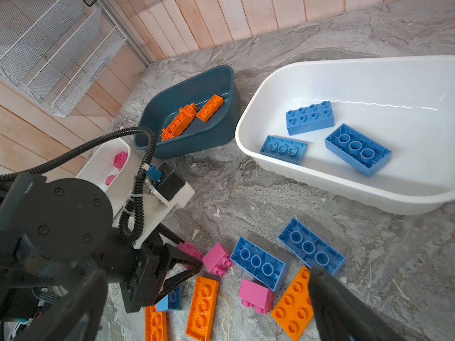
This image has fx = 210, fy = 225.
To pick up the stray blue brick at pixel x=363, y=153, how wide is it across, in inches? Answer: 1.5 in.
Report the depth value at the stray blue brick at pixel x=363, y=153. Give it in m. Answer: 0.255 m.
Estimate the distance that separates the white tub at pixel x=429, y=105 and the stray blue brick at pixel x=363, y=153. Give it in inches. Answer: 3.6 in.
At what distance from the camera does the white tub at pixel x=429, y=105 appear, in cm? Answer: 24.9 cm.
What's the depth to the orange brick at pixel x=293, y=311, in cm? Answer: 22.3 cm.
